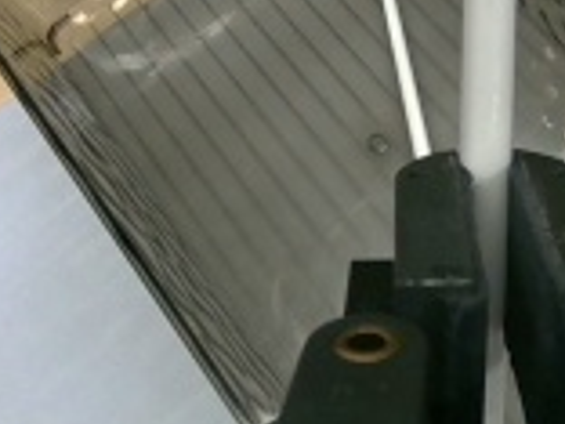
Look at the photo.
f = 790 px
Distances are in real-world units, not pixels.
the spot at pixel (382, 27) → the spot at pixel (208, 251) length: 4 in.
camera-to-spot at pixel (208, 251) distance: 11 in.
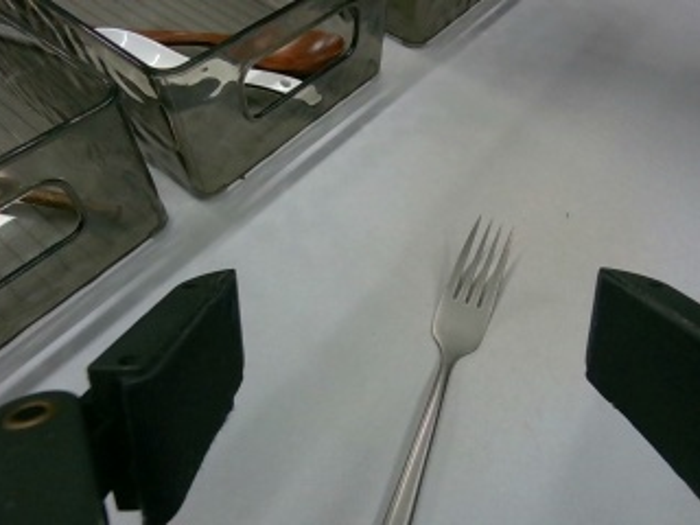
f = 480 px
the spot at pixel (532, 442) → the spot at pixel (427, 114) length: 8 in.
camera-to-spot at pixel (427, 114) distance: 11 in.
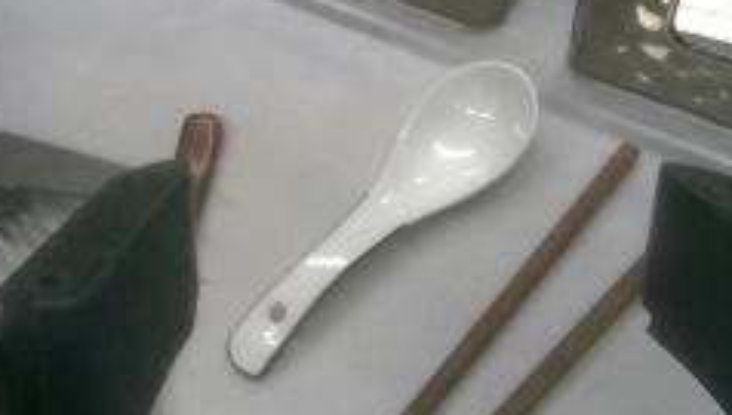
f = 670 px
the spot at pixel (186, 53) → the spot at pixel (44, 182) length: 3 in.
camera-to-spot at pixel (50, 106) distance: 11 in.
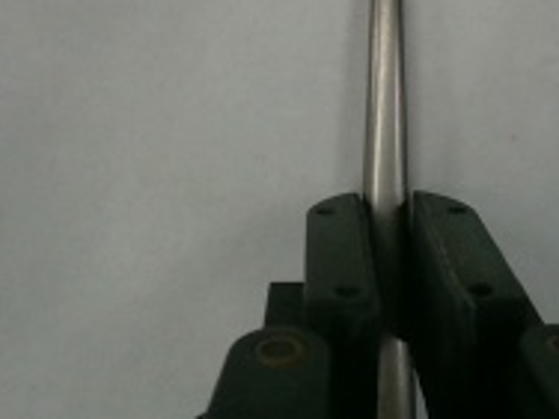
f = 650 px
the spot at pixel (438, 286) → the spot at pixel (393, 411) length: 1 in.
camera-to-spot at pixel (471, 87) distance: 4 in.
